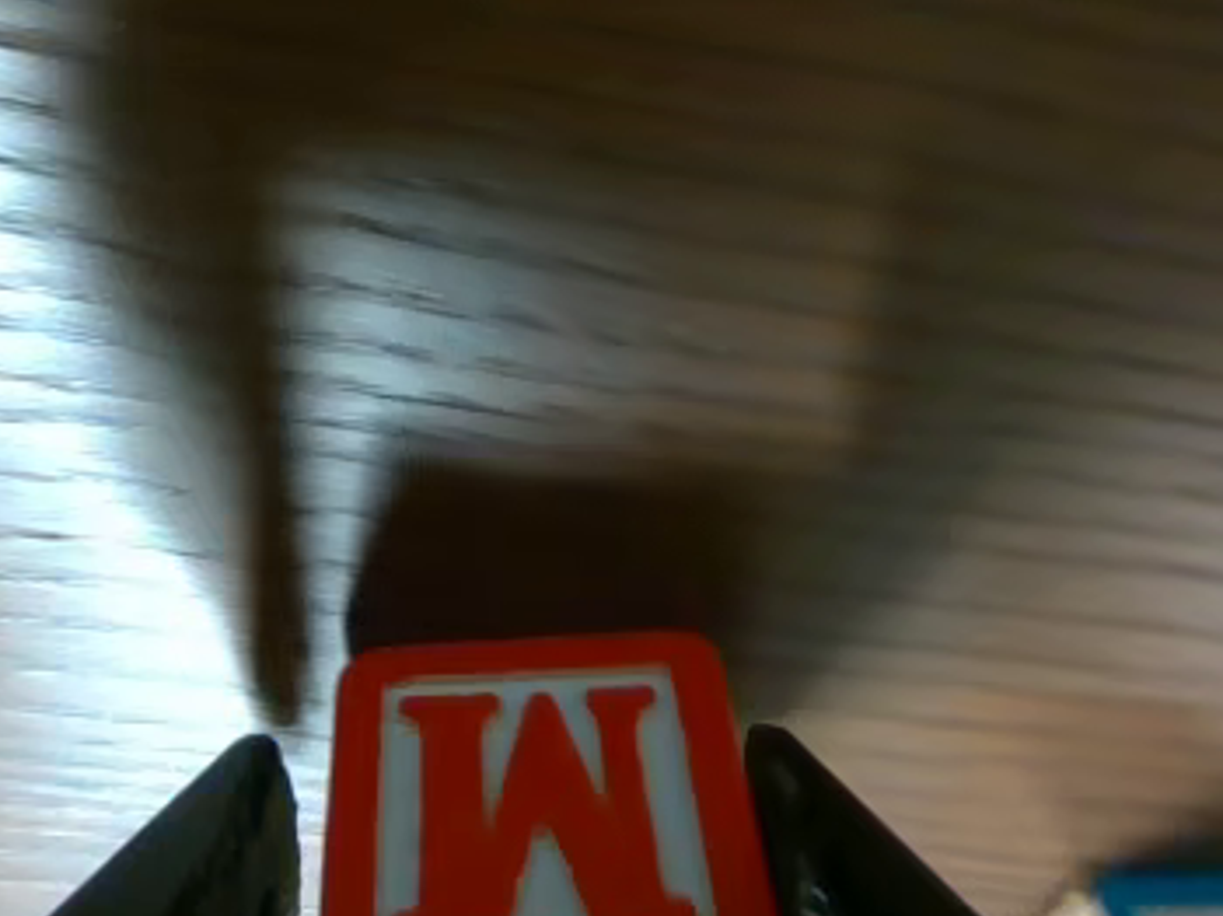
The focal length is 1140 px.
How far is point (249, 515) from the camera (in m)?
0.082
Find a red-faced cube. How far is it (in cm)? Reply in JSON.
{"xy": [546, 868], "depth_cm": 7.4}
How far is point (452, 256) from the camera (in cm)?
6.9
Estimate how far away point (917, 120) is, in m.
0.065
